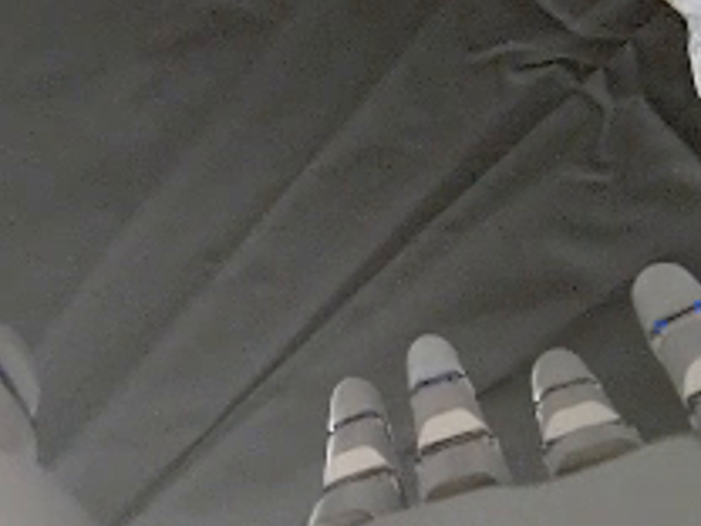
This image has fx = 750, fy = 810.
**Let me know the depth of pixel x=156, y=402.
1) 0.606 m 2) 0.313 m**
1

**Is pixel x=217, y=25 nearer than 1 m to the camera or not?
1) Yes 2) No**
1

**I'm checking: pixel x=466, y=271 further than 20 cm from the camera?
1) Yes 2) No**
1

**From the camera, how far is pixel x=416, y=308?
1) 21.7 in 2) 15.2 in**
1

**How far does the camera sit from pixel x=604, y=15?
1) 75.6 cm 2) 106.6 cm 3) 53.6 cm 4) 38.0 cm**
3

